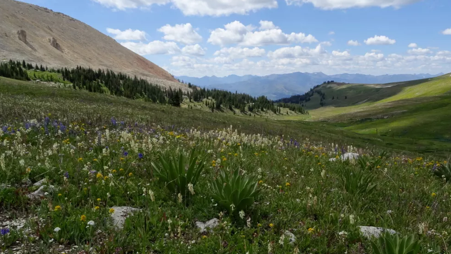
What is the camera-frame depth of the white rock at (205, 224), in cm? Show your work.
Edge pixels: (195, 225), (218, 220)
Physical span parallel to the image plane ≈ 34.8 cm
Span in pixels = √((218 - 195)² + (225 - 220)²) = 24 px
Focal length ≈ 270 px
Distance = focal length × physical span / span in pixels = 270 × 34.8 / 24 = 391.5 cm
